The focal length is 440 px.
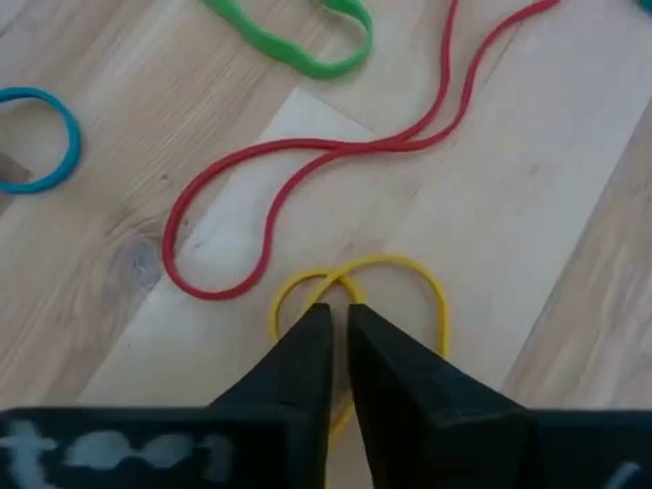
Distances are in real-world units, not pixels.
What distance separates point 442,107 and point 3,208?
112 millimetres

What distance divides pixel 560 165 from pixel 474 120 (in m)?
0.03

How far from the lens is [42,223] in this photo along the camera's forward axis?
3.99 inches

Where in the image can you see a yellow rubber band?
(401, 277)

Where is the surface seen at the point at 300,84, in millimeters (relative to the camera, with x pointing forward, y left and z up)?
(113, 7, 41)

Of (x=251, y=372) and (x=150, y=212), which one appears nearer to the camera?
(x=251, y=372)

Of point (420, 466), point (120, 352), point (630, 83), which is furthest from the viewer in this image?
point (630, 83)

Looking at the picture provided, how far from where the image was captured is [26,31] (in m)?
0.11

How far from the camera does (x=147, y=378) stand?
98mm

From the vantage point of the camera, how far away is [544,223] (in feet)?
0.37

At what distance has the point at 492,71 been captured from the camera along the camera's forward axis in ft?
0.39

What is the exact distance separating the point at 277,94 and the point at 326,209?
0.106 ft

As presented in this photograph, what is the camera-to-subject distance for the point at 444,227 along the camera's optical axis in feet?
0.36

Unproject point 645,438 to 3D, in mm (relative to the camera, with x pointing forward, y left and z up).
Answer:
(38, -27, -16)

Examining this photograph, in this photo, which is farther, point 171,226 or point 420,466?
point 171,226

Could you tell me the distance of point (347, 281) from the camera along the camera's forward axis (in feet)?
0.35

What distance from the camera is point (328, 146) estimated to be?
110mm

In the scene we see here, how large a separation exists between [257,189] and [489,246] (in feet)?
0.19
